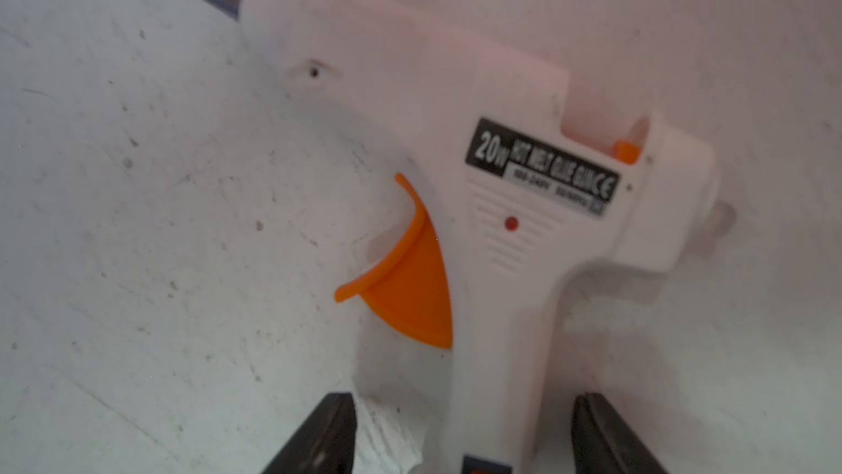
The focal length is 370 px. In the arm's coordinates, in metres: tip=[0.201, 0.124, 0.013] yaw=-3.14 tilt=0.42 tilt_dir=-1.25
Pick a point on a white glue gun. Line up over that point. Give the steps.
White glue gun: at (541, 207)
Going straight down, the gripper lands at: (472, 416)
Offset right in the image ≈ 0.015 m
Offset up in the image ≈ 0.052 m
Image right, in the arm's axes = (cos(yaw), sin(yaw)) = (cos(-3.14), sin(-3.14)) = (-1.000, -0.002)
Image up, in the arm's axes = (-sin(yaw), cos(yaw)) = (0.002, -1.000)
Move = offset right × image right + offset up × image up = 0.015 × (-1.000, -0.002) + 0.052 × (0.002, -1.000) = (-0.015, -0.052) m
Goal = tip + move = (0.201, 0.124) + (-0.015, -0.052) = (0.186, 0.072) m
Distance to move = √((-0.015)² + (-0.052)²) = 0.054 m
Lined up before moving (within 0.02 m)? 0.054 ≥ 0.02, so no
